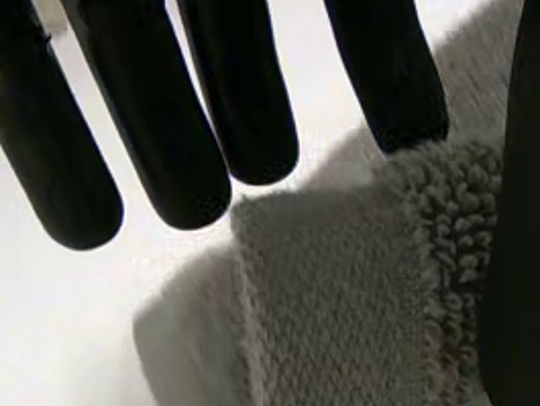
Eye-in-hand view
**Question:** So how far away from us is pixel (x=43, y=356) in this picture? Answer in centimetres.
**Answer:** ~31.4cm.

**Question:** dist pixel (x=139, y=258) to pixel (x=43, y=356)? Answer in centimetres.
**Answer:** ~5.6cm.

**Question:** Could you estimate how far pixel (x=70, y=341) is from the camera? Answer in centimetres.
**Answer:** ~31.3cm.

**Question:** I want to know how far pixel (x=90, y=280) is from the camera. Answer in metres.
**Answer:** ~0.344m.

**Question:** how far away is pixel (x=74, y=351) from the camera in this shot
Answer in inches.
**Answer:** ~12.1in.

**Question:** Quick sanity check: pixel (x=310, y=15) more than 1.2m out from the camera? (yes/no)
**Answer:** No.

